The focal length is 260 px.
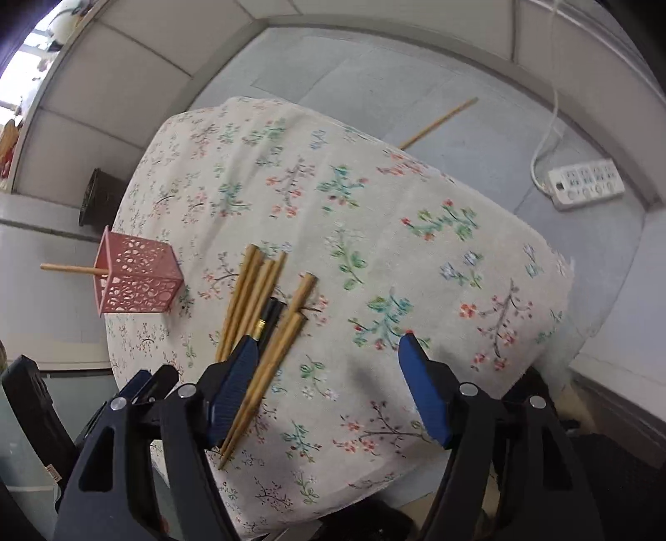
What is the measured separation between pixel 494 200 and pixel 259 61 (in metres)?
0.965

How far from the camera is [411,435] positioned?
15.0 centimetres

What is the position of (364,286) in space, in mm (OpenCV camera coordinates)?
(26, 8, 181)

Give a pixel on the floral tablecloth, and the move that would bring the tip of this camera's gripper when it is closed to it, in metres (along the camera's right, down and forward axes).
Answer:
(417, 257), offset (0.059, -0.049, 0.036)

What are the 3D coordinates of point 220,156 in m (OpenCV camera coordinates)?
(-0.134, -0.149, 0.276)

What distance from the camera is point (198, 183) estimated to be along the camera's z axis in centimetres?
28.9

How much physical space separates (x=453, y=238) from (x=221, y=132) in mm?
312

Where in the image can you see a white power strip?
(587,183)

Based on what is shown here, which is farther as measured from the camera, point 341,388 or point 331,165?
point 331,165

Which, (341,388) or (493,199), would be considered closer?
(341,388)

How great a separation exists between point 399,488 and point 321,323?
46.4 cm

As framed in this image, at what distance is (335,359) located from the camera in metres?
0.184

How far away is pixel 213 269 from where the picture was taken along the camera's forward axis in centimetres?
25.3

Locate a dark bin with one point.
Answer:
(97, 202)

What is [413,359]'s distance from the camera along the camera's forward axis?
0.096 meters

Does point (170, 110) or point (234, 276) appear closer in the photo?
point (234, 276)

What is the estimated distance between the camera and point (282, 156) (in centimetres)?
22.8

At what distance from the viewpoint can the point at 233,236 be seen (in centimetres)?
24.4

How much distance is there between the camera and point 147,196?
34.9 centimetres

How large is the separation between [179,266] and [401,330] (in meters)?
0.269
